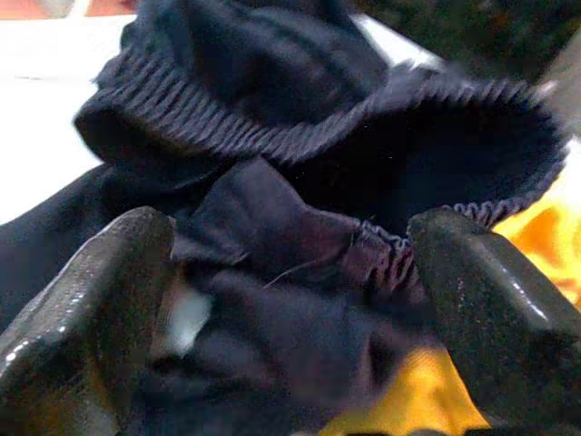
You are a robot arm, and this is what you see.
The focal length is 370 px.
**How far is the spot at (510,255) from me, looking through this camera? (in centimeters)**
Approx. 6.9 cm.

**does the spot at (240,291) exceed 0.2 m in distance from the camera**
Nope.

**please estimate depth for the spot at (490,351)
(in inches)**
Approx. 2.7 in.

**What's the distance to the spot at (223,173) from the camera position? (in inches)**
Approx. 4.8 in.

